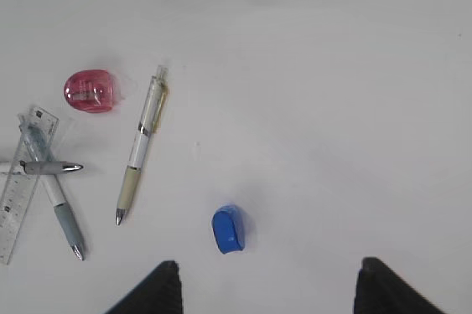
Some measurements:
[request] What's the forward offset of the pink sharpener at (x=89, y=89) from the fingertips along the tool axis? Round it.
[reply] 27 centimetres
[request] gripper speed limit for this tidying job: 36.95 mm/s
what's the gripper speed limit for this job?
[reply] the gripper speed limit is 36.95 mm/s.
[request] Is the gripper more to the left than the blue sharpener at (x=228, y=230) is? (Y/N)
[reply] N
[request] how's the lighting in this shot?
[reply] soft and fairly even
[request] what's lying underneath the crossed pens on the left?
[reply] a clear ruler
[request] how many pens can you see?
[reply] there are three pens.
